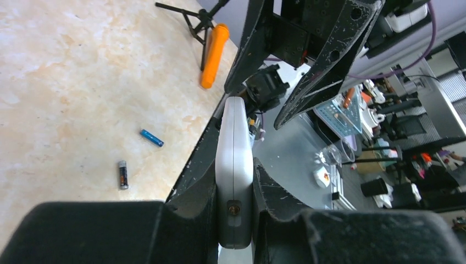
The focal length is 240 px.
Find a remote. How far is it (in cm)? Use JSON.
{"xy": [233, 137], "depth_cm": 11.7}
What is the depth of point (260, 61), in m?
0.265
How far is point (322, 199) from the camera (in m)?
0.757
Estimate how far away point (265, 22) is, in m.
0.232
